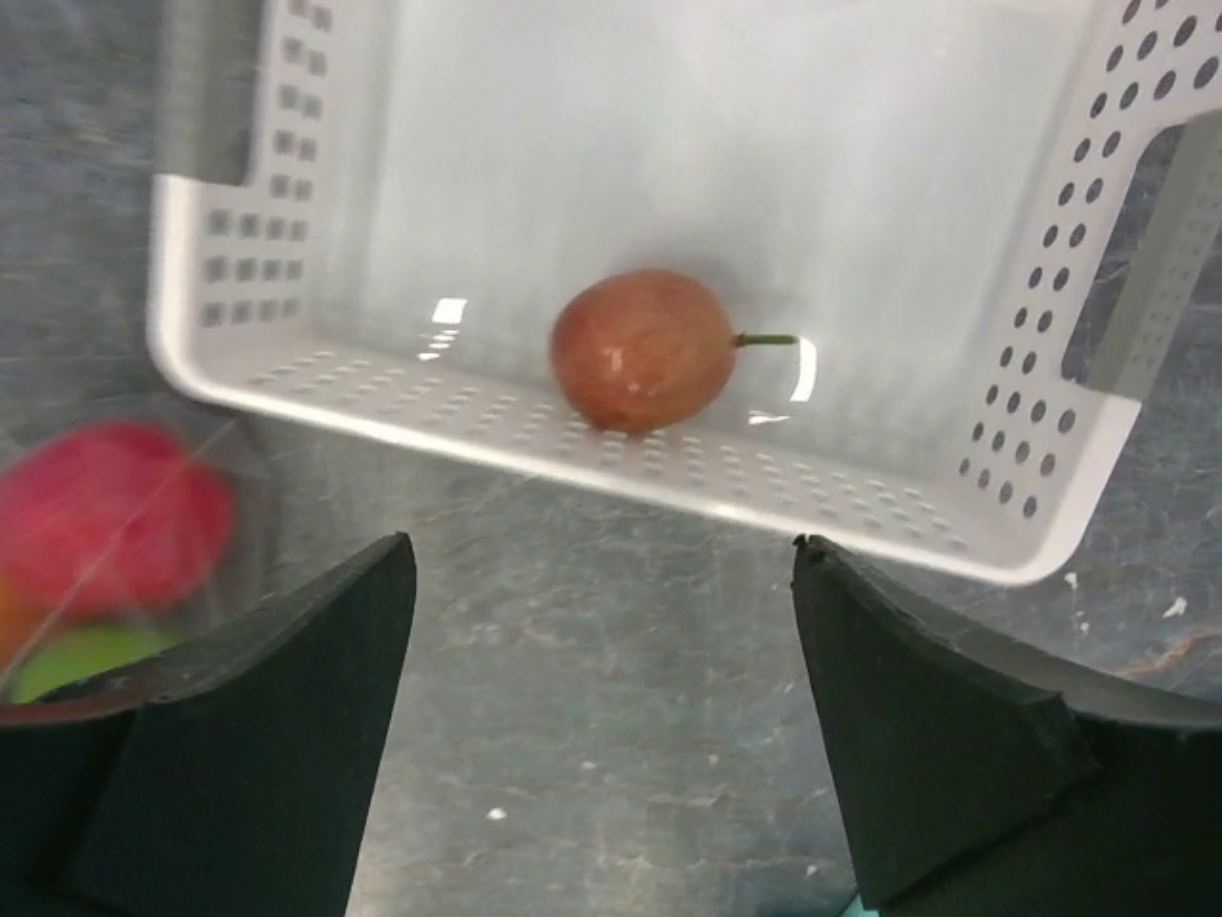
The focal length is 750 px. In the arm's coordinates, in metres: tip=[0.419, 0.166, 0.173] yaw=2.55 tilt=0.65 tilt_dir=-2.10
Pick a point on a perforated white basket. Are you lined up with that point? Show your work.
Perforated white basket: at (892, 176)
Where the gripper would land, going straight down: (619, 430)
Offset right in the image ≈ 0.101 m
Offset up in the image ≈ 0.090 m
Image right, in the arm's axes = (cos(yaw), sin(yaw)) = (cos(2.55), sin(2.55)) = (-0.830, 0.558)
Image up, in the arm's axes = (-sin(yaw), cos(yaw)) = (-0.558, -0.830)
Move = offset right * image right + offset up * image up = 0.101 * (-0.830, 0.558) + 0.090 * (-0.558, -0.830) = (-0.134, -0.018) m
New position = tip + move = (0.419, 0.166) + (-0.134, -0.018) = (0.285, 0.148) m
Distance to move = sqrt((-0.134)^2 + (-0.018)^2) = 0.135 m
Lined up (within 0.02 m)? 0.135 >= 0.02, so no
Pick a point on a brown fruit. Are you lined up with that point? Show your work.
Brown fruit: at (646, 344)
Where the gripper would land, going straight down: (619, 430)
Offset right in the image ≈ 0.009 m
Offset up in the image ≈ 0.030 m
Image right, in the arm's axes = (cos(yaw), sin(yaw)) = (cos(2.55), sin(2.55)) = (-0.830, 0.558)
Image up, in the arm's axes = (-sin(yaw), cos(yaw)) = (-0.558, -0.830)
Move = offset right * image right + offset up * image up = 0.009 * (-0.830, 0.558) + 0.030 * (-0.558, -0.830) = (-0.024, -0.020) m
New position = tip + move = (0.419, 0.166) + (-0.024, -0.020) = (0.395, 0.146) m
Distance to move = sqrt((-0.024)^2 + (-0.020)^2) = 0.031 m
Lined up (within 0.02 m)? 0.031 >= 0.02, so no
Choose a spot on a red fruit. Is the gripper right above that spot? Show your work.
Red fruit: at (117, 524)
Where the gripper would land, going straight down: (619, 430)
Offset right in the image ≈ -0.182 m
Offset up in the image ≈ -0.036 m
Image right, in the arm's axes = (cos(yaw), sin(yaw)) = (cos(2.55), sin(2.55)) = (-0.830, 0.558)
Image up, in the arm's axes = (-sin(yaw), cos(yaw)) = (-0.558, -0.830)
Move = offset right * image right + offset up * image up = -0.182 * (-0.830, 0.558) + (-0.036) * (-0.558, -0.830) = (0.171, -0.072) m
New position = tip + move = (0.419, 0.166) + (0.171, -0.072) = (0.590, 0.094) m
Distance to move = sqrt(0.171^2 + (-0.072)^2) = 0.186 m
Lined up (within 0.02 m)? 0.186 >= 0.02, so no
